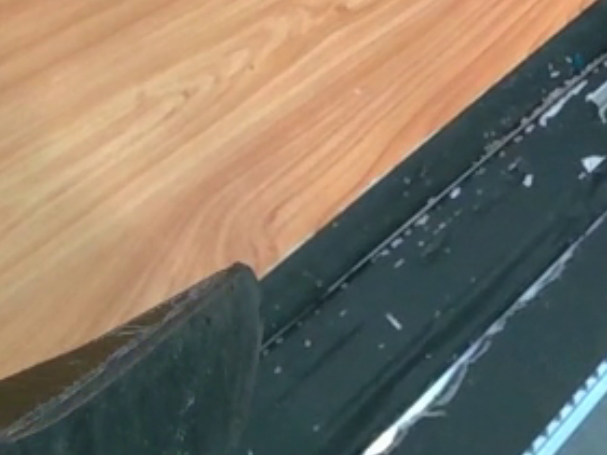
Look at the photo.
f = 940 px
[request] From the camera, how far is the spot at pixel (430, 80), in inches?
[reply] Approximately 18.1 inches
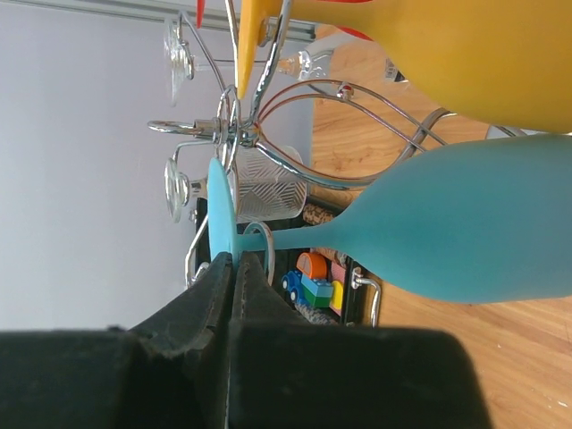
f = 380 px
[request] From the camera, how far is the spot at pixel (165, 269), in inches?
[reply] Approximately 31.9 inches
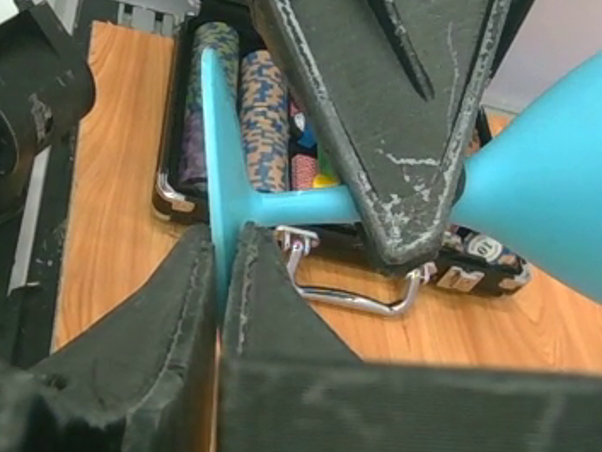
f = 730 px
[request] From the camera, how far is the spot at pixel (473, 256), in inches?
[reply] Approximately 22.6 inches
